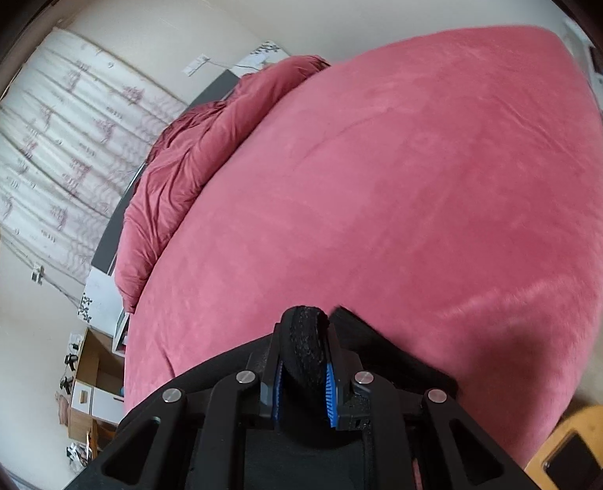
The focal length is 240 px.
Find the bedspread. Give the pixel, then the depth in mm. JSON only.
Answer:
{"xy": [403, 189], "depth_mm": 249}

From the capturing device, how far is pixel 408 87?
362 mm

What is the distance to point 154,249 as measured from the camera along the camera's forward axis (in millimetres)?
982

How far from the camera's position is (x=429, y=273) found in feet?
0.599

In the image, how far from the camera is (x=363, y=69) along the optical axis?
22.82 inches

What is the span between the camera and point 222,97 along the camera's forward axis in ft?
5.135

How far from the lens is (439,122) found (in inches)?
10.34

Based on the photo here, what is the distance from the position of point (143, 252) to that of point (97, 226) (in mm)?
922

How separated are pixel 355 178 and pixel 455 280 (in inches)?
7.86

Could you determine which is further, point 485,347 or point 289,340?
point 485,347

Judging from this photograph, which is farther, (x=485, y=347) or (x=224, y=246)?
(x=224, y=246)

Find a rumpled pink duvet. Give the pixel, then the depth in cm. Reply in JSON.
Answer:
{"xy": [179, 169], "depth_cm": 99.5}

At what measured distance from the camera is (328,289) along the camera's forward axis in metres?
0.249

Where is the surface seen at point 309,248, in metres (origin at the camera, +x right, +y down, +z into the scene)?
(0.010, 0.004, 0.303)

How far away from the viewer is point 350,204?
296 mm

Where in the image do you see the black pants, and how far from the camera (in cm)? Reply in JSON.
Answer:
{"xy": [306, 346], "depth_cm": 9.0}

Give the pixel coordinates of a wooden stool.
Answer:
(594, 426)

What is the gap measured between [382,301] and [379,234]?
73 mm

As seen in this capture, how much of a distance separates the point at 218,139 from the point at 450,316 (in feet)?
3.566

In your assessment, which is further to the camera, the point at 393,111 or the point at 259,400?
the point at 393,111

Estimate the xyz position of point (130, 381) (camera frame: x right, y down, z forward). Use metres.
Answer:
(-0.604, 0.462, 0.582)
